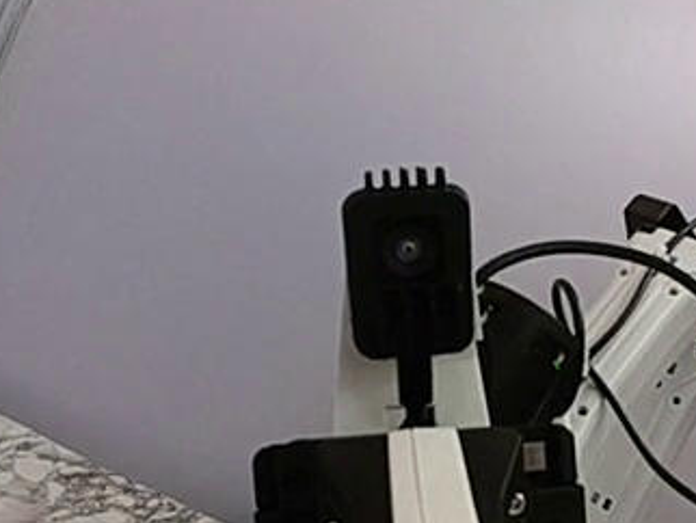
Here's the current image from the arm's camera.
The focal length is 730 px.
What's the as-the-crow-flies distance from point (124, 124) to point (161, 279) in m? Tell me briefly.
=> Estimated: 0.18 m.
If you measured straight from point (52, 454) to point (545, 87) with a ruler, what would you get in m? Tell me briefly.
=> Straight line: 0.63 m.
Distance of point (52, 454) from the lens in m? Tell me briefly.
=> The camera is 0.71 m from point (52, 454).
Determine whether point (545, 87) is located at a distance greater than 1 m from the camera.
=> no
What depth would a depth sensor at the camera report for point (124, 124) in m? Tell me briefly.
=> I'd say 0.78 m.
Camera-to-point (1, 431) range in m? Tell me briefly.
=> Maybe 0.71 m.
